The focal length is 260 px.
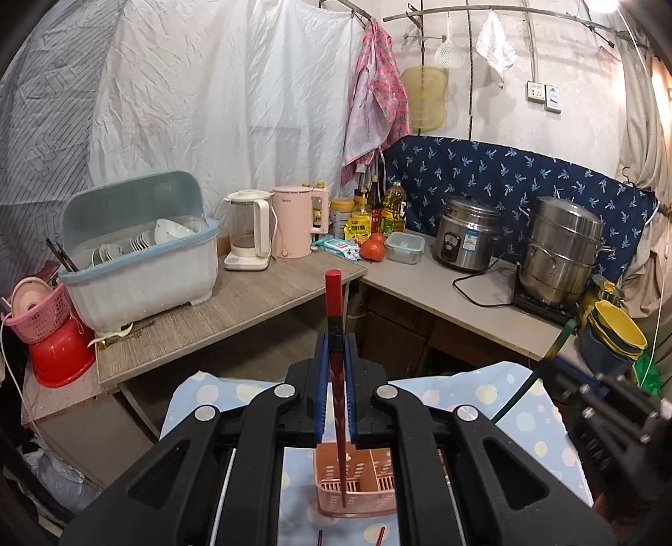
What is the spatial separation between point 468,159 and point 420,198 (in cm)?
34.3

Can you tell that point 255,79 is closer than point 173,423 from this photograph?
No

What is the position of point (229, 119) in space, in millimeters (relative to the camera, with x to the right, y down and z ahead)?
(-339, -487, 671)

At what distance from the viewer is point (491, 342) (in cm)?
64.2

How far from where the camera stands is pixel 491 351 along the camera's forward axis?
652 millimetres

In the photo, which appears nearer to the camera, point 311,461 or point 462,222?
point 311,461

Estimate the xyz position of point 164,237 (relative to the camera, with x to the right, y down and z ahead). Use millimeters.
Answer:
(-428, -88, 546)

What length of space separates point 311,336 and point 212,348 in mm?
406

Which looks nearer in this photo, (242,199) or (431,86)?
(242,199)

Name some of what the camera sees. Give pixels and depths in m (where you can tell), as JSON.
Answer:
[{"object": "green chopstick", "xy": [526, 385]}, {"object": "steel steamer pot", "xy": [560, 252], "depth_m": 0.560}, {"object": "rice cooker", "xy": [467, 235], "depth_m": 0.855}, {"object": "red chopstick", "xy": [333, 298]}, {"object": "dish rack", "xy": [137, 252], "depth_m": 0.406}, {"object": "pink utensil caddy", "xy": [357, 493], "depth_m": 0.176}]

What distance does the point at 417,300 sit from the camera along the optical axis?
736mm

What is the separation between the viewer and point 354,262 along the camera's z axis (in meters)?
0.881

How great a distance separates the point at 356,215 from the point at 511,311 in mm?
694

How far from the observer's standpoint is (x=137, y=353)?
39.9cm

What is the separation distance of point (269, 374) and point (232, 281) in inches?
14.23

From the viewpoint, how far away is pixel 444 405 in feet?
1.343

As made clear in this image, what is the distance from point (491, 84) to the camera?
2.778 ft

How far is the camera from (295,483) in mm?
283
